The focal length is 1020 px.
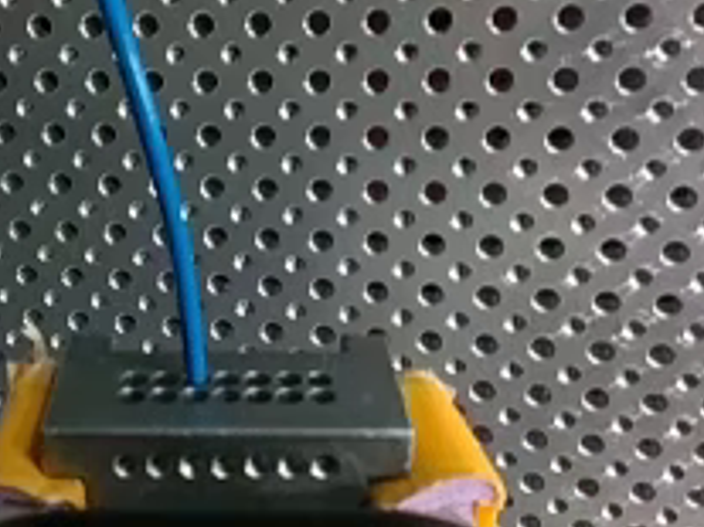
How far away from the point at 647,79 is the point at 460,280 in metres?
0.093

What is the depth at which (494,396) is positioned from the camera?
0.403 m

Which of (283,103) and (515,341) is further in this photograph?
(515,341)

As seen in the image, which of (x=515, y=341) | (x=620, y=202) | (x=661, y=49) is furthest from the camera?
(x=515, y=341)

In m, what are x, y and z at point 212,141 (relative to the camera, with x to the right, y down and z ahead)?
(-0.051, -0.045, 0.372)

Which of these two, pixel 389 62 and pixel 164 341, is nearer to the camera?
pixel 389 62

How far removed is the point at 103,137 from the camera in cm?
37.5

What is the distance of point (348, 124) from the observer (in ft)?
1.185

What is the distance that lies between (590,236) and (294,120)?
0.110 meters

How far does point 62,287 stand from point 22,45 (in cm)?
9.8

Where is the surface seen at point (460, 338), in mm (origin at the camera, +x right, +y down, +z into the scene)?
(40, 28, 393)

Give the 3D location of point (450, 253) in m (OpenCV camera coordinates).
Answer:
(0.035, -0.004, 0.379)

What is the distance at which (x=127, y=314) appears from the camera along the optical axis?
0.404 meters

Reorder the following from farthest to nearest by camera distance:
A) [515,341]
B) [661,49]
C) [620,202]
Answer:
1. [515,341]
2. [620,202]
3. [661,49]

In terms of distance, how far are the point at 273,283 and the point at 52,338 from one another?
9.8 cm

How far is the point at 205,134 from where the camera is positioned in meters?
0.372

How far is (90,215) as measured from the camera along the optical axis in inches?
15.27

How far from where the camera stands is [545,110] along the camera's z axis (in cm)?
35.3

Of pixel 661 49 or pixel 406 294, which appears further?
pixel 406 294

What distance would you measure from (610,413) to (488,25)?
0.154 metres

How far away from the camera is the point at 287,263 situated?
38.8 centimetres

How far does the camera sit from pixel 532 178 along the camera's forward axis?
14.31 inches

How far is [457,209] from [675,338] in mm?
90
